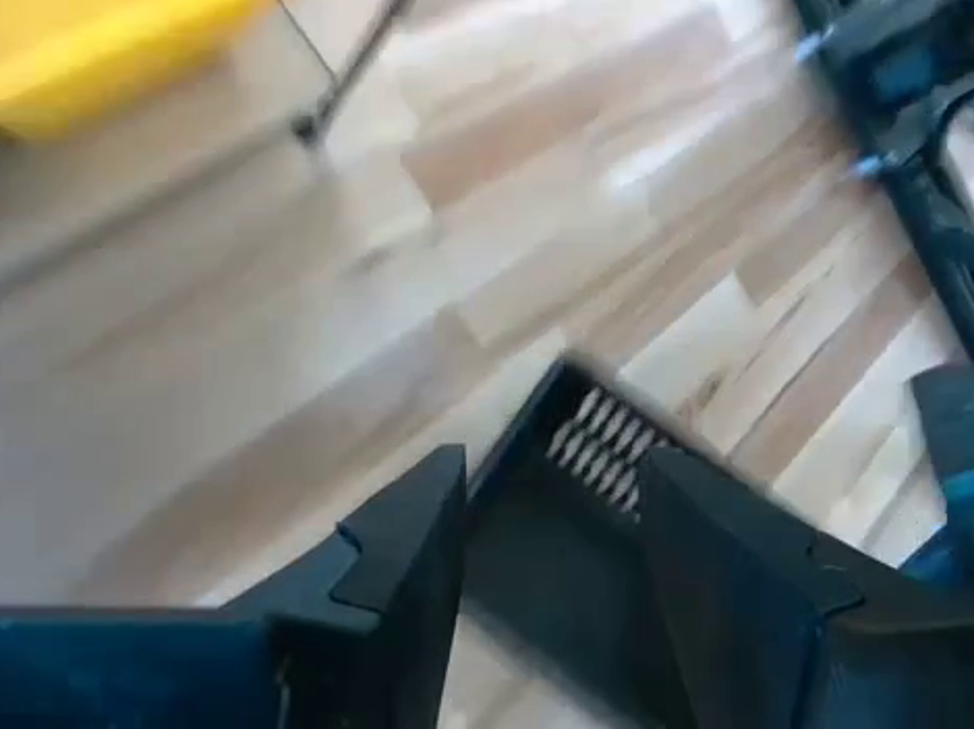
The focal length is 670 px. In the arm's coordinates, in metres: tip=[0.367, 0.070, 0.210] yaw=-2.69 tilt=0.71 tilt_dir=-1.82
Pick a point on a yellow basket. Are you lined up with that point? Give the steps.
Yellow basket: pixel (148, 27)
Spot straight below the gripper: (290, 482)
Offset right in the picture ≈ -0.069 m
Offset up in the picture ≈ 0.129 m
Picture right, in the arm's axes = (cos(yaw), sin(yaw)) = (cos(-2.69), sin(-2.69)) = (-0.900, -0.436)
Picture up, in the arm's axes = (-sin(yaw), cos(yaw)) = (0.436, -0.900)
Move = offset right * picture right + offset up * picture up = -0.069 * (-0.900, -0.436) + 0.129 * (0.436, -0.900) = (0.118, -0.086) m
Goal = tip + move = (0.367, 0.070) + (0.118, -0.086) = (0.485, -0.016) m
Distance to move = sqrt(0.118^2 + (-0.086)^2) = 0.146 m
Lined up (within 0.02 m)? 0.146 >= 0.02, so no
